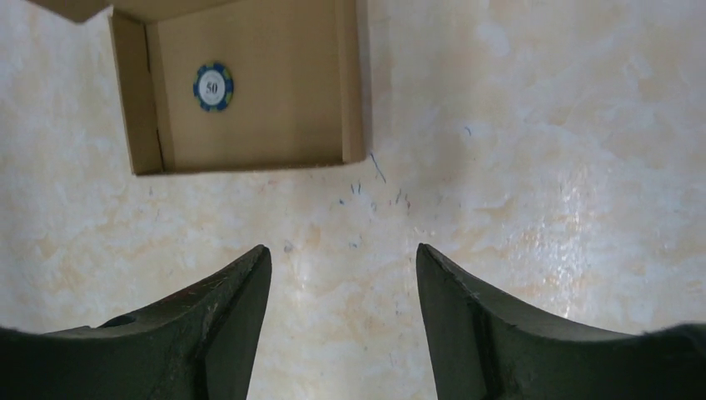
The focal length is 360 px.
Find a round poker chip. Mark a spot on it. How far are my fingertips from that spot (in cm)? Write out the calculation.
Where the fingertips would meet: at (343, 252), depth ≈ 14.9 cm
Round poker chip: at (214, 85), depth ≈ 29.6 cm
Ahead = object depth − fingertip depth = 29.6 − 14.9 = 14.7 cm
Right of the fingertips ≈ -11.1 cm
Down from the fingertips ≈ -11.7 cm
Total distance = √(ahead² + right² + down²) = √(14.7² + (-11.1)² + (-11.7)²) = 21.8 cm
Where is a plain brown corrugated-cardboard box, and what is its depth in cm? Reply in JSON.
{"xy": [283, 42], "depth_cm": 27.0}
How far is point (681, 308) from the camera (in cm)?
20.8
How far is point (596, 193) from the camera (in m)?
0.215
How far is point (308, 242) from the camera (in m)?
0.290
